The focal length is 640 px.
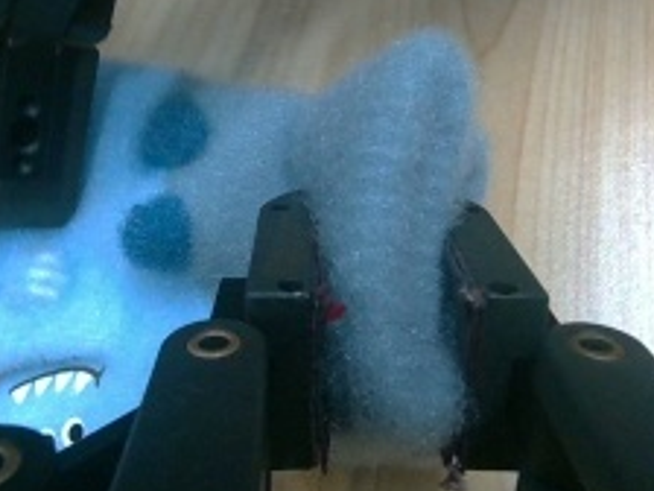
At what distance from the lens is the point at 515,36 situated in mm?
151

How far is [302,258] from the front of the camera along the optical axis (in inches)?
3.05

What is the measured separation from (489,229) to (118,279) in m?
0.059

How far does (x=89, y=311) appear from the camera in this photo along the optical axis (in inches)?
4.08

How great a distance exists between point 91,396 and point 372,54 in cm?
10.4

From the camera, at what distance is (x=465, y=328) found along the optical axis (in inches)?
2.95

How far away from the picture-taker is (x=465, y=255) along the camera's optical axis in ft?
0.265

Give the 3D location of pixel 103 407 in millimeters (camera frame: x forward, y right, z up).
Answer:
(101, -36, -26)

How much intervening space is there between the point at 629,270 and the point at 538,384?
0.064 metres

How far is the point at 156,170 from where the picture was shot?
10.4 cm

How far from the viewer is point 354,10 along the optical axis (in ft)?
0.540

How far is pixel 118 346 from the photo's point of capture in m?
0.102

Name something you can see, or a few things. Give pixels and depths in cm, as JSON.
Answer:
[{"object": "fuzzy blue glove", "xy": [86, 299], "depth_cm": 10.4}]

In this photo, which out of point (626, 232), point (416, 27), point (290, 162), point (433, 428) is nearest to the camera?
point (433, 428)

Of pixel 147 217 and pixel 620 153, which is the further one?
pixel 620 153

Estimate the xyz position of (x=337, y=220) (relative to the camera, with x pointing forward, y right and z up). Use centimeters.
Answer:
(8.6, 0.1, 0.3)

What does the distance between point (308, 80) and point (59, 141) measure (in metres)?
0.077

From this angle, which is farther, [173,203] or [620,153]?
[620,153]
